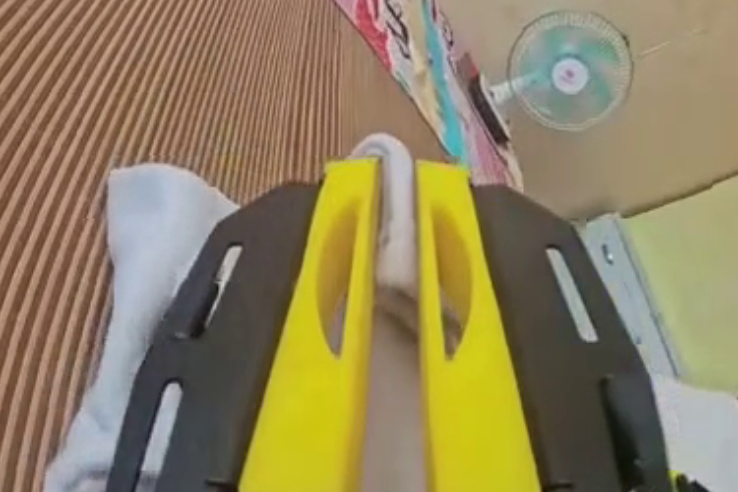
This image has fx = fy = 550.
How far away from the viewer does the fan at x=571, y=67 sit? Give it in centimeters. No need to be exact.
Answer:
It's 180 cm away.
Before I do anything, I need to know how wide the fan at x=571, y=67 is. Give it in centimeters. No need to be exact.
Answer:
41 cm, roughly.
